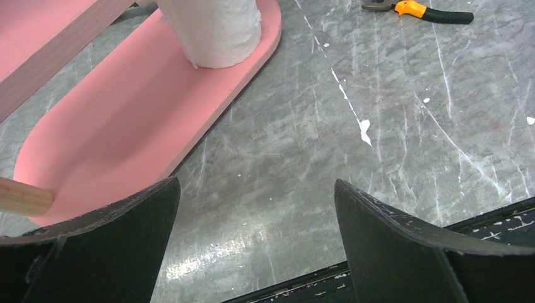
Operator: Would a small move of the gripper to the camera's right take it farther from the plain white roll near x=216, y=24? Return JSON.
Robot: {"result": "yes"}
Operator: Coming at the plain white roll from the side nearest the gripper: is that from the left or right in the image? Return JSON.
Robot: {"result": "right"}
